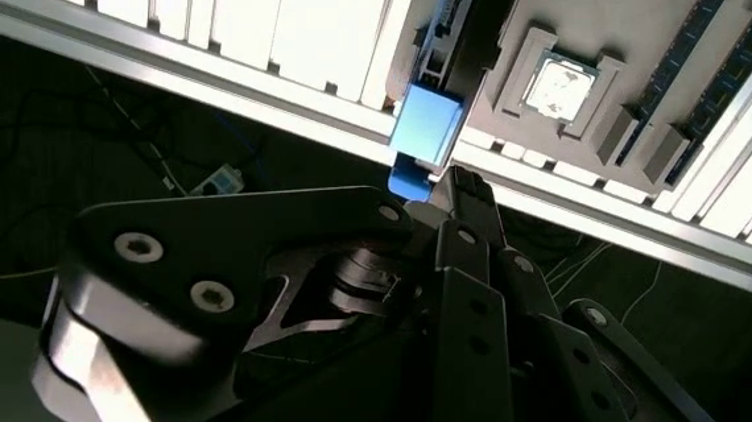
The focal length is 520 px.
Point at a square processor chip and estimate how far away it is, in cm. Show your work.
Position in the image: (561, 82)
Endpoints: (546, 115), (571, 61)
Size in pixels = √((571 − 546)² + (115 − 61)²) = 60 px
Real size ≈ 3.5 cm
Depth = focal length × real size / size in pixels = 520 × 3.5 / 60 = 30.3 cm
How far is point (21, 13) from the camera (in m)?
0.33
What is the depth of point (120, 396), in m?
0.07
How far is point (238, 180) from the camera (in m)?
1.32
